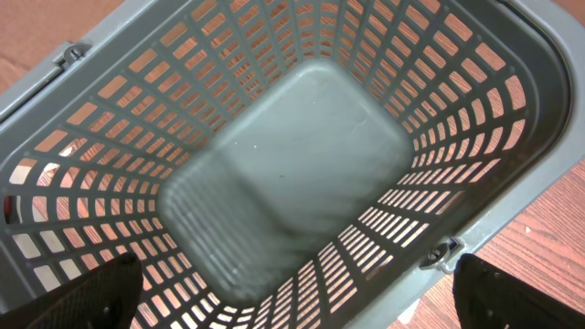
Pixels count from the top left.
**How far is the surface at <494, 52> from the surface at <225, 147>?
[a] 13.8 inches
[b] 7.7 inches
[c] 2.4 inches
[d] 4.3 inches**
[a]

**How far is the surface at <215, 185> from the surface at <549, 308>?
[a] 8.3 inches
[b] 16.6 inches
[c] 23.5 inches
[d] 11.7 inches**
[b]

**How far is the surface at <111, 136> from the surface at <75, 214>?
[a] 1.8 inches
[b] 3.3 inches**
[b]

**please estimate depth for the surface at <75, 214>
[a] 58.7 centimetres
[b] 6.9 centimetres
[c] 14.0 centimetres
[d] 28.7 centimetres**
[d]

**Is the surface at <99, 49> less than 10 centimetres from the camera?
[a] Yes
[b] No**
[b]

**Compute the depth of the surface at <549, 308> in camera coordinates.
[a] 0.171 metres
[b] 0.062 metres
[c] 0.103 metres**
[b]

